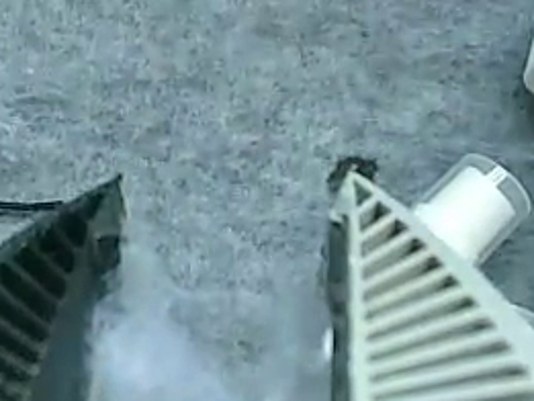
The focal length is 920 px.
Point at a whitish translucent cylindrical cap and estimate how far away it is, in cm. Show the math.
Pixel: (479, 203)
Endpoints: (443, 176), (506, 236)
Size in pixels = √((506 − 443)² + (236 − 176)²) = 87 px
Real size ≈ 1.8 cm
Depth = focal length × real size / size in pixels = 920 × 1.8 / 87 = 19.0 cm
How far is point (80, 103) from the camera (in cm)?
22.1
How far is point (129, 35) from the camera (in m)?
0.226
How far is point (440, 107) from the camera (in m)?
0.213
